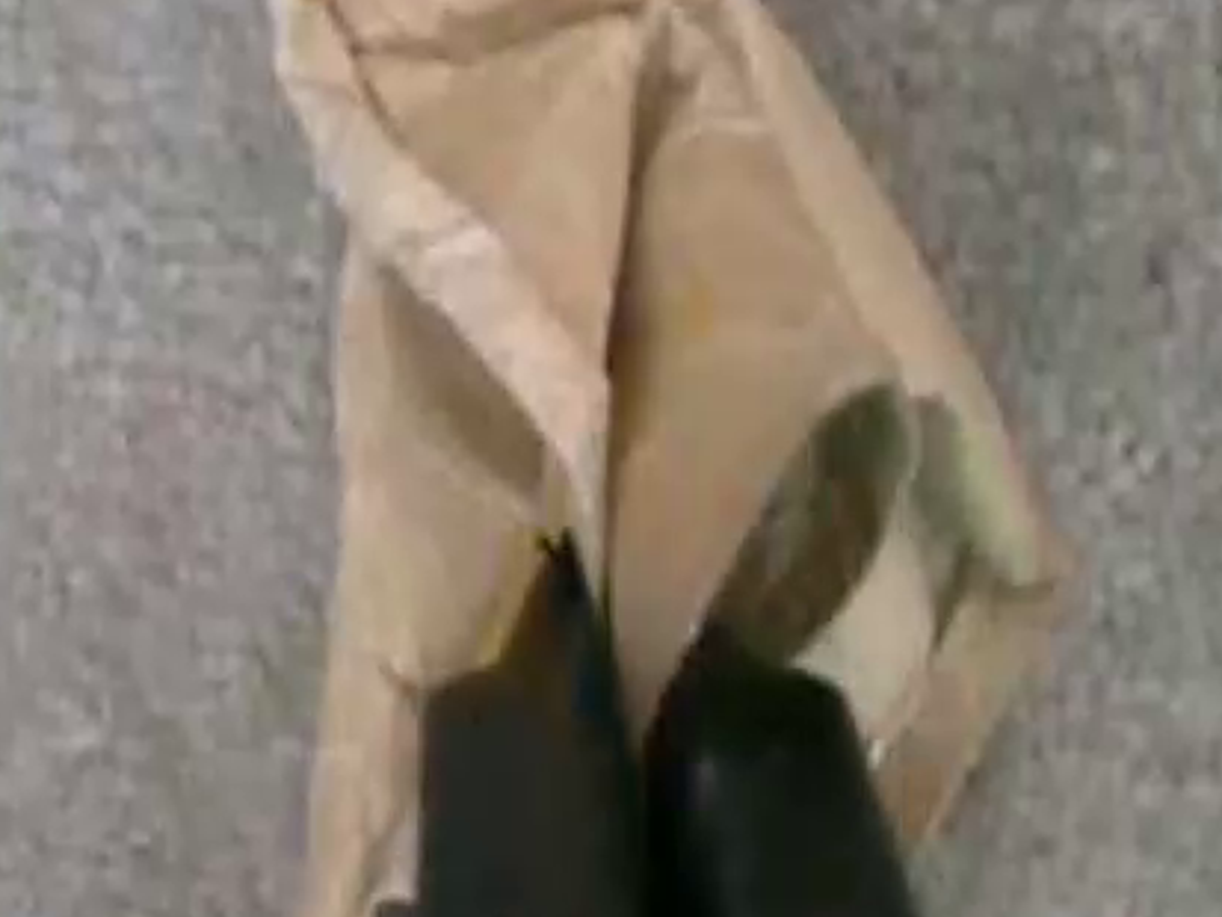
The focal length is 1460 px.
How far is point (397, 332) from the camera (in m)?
0.13
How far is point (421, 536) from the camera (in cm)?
13.1
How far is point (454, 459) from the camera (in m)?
0.13
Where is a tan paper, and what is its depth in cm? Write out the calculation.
Pixel: (649, 329)
Edge pixels: (339, 398), (987, 387)
Apparent size = √((987 - 339)² + (398 - 387)²) = 648 px
True size ≈ 5.8 cm
Distance from the camera = focal length · true size / apparent size = 1460 · 5.8 / 648 = 13.1 cm
